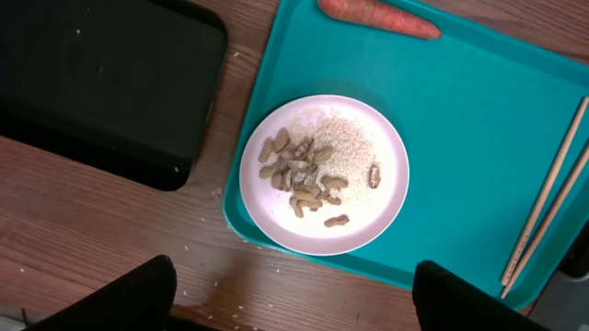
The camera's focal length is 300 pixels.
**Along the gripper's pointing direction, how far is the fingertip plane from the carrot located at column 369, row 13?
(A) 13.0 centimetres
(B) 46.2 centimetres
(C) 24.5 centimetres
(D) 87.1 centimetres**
C

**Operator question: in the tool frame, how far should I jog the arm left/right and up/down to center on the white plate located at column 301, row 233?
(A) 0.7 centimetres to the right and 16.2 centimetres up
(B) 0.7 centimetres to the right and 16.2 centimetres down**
B

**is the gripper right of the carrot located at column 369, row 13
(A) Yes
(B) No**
B

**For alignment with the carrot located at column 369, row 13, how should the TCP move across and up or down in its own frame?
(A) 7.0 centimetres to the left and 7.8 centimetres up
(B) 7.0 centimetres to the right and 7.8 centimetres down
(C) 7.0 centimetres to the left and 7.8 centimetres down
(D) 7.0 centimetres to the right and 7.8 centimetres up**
D

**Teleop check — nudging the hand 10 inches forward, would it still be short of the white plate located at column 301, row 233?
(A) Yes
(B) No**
B

